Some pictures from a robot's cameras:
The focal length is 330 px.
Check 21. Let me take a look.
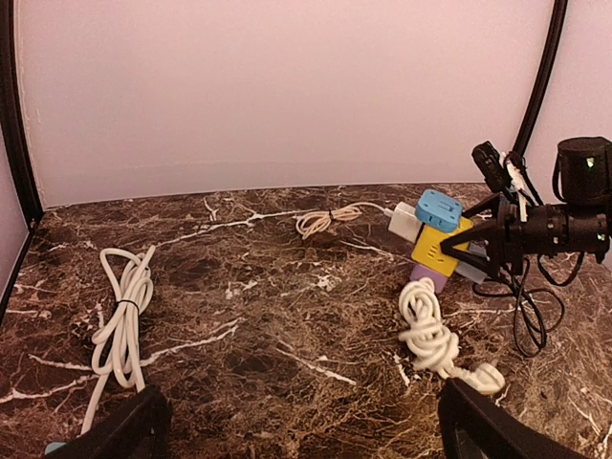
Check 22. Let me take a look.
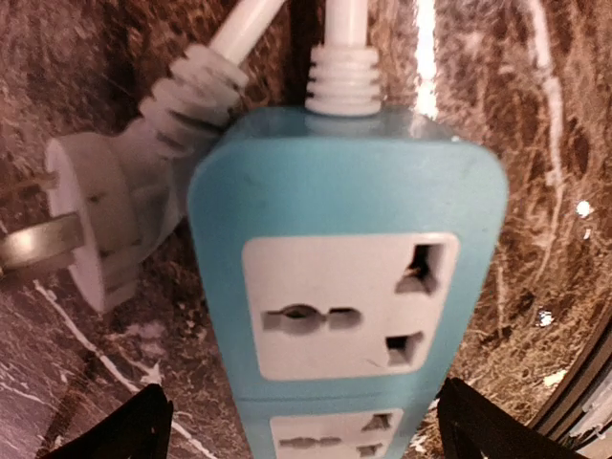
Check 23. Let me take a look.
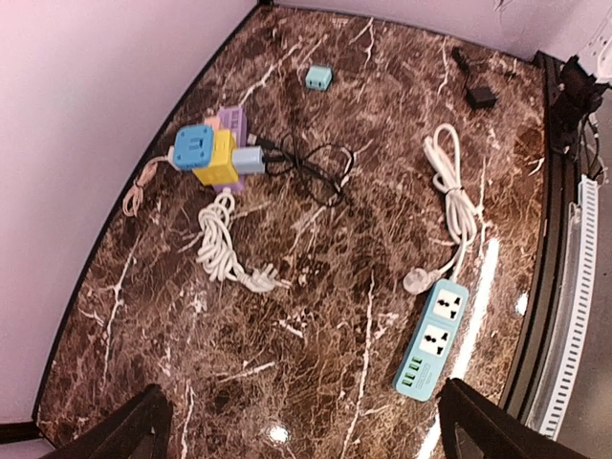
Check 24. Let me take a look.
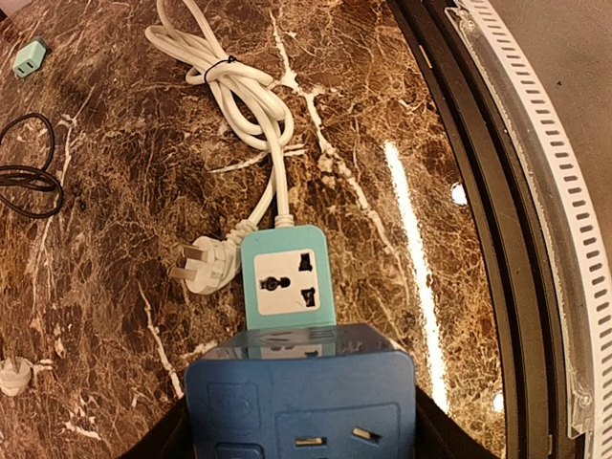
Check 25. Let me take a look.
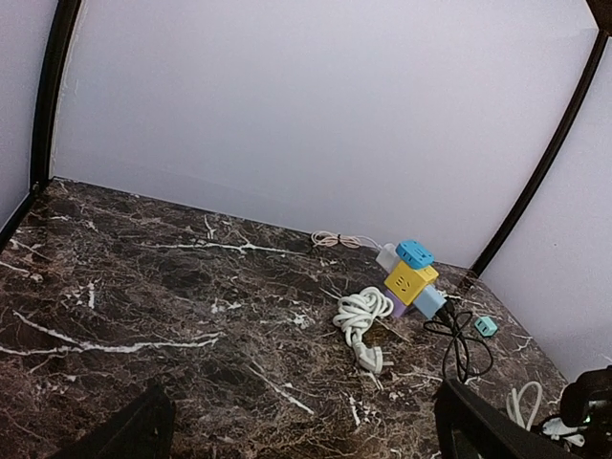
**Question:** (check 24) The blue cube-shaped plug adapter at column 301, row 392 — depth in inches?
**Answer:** 2.8

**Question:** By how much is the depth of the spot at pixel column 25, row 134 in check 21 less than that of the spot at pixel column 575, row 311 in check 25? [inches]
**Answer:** 10.6

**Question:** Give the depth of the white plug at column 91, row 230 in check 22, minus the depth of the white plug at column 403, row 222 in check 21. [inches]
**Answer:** -14.6

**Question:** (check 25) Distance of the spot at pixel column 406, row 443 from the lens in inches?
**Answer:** 12.2

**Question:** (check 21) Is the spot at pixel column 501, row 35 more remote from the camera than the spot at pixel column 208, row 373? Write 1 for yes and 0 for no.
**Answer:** 1

